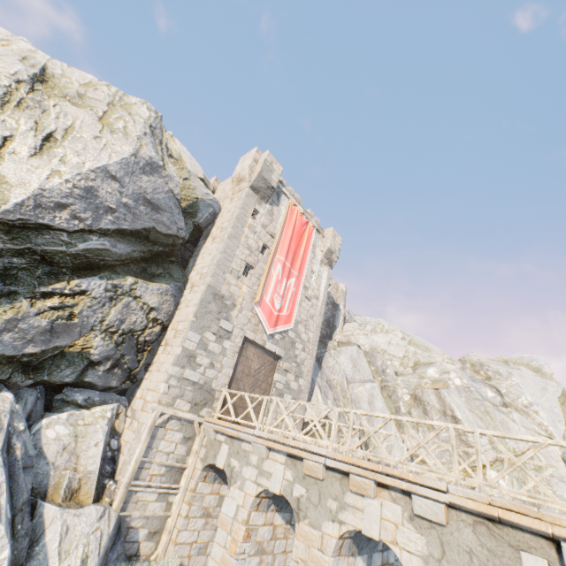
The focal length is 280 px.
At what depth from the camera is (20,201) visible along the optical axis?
7949 mm

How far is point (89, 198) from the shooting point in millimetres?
9727

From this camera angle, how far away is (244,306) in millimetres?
14578

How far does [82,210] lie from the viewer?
9.52 meters

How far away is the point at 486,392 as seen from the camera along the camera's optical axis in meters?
22.0

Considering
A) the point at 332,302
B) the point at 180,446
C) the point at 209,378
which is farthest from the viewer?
the point at 332,302

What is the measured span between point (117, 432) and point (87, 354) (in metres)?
3.32

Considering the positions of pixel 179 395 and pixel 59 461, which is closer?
pixel 59 461

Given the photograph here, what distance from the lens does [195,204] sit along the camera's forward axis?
51.2 ft

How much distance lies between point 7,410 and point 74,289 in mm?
3761

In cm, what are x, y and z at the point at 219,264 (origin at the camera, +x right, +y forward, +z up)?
(-308, 1377, 88)

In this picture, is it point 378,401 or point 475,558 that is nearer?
point 475,558

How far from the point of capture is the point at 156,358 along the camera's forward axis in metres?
12.5

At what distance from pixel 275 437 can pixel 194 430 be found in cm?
428

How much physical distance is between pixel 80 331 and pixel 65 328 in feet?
1.59

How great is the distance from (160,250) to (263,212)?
6.22 m

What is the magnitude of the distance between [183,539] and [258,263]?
11971mm

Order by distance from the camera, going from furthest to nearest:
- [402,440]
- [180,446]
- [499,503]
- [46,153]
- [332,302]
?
[332,302], [402,440], [180,446], [46,153], [499,503]

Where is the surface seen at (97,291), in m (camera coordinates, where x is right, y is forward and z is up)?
(-6.72, 10.27, -0.30)

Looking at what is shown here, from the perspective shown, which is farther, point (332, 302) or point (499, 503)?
point (332, 302)

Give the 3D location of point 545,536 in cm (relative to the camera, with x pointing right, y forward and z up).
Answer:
(464, 501, -448)

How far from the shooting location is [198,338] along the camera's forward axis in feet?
40.3

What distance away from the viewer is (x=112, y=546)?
877cm
